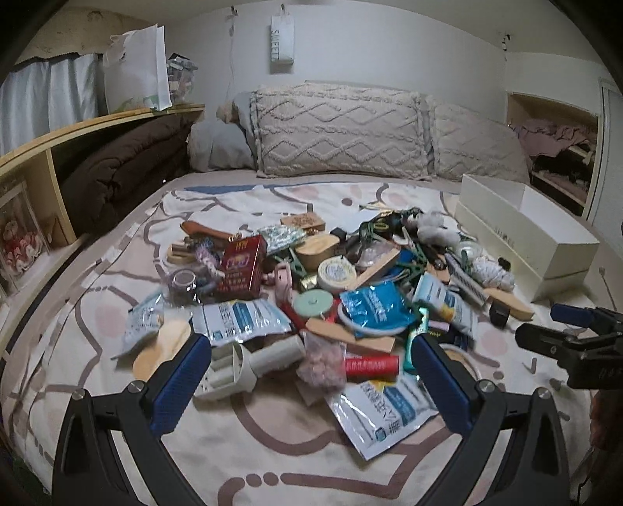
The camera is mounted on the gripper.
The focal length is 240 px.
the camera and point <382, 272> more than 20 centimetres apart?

yep

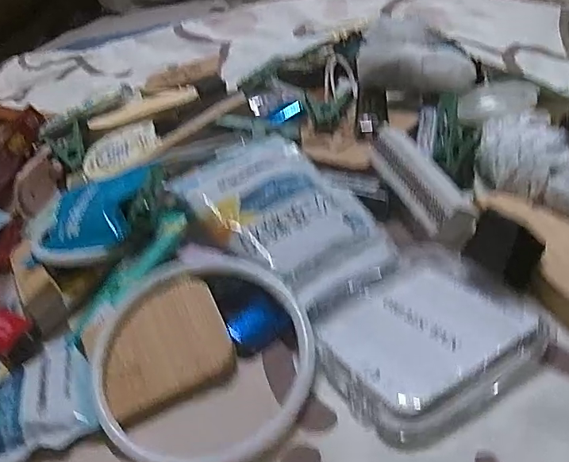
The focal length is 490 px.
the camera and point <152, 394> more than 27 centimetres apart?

nope

